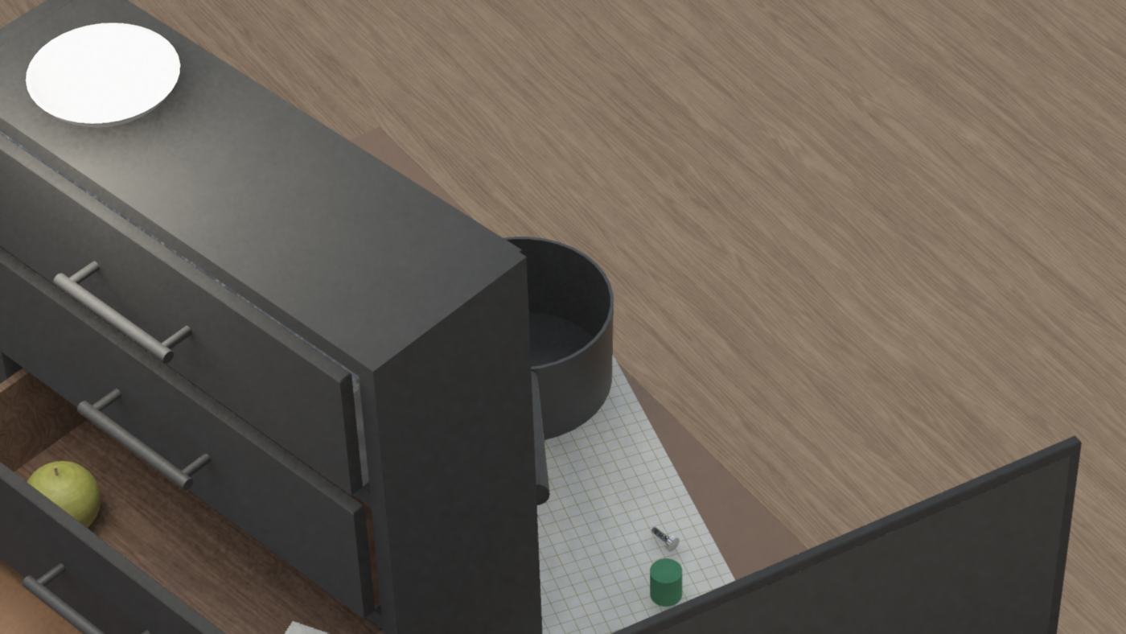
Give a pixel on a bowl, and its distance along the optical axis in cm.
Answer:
(103,74), 257.2 cm

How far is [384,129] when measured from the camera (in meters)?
4.326

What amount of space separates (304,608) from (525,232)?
1491 millimetres

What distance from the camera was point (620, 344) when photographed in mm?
4029

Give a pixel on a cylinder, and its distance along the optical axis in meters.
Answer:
(666,582), 2.735 meters

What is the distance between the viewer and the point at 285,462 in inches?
98.27

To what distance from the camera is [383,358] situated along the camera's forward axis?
2345 mm

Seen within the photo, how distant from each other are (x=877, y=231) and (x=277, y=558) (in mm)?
1561

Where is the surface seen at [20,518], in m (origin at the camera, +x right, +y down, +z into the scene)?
(-0.452, 0.168, 2.705)

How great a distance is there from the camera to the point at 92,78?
8.429ft

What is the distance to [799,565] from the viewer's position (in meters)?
2.185

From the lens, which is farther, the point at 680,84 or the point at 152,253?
the point at 680,84

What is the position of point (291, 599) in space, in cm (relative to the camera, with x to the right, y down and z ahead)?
(-23.0, 23.9, 274.5)

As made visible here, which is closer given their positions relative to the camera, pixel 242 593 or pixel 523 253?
pixel 242 593

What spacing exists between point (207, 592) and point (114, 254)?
37.8 centimetres

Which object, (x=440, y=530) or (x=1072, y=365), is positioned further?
(x=1072, y=365)

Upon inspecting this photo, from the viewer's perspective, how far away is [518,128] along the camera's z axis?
14.177 ft

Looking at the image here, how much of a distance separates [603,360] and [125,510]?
17.35 inches

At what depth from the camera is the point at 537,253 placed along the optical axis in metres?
2.954
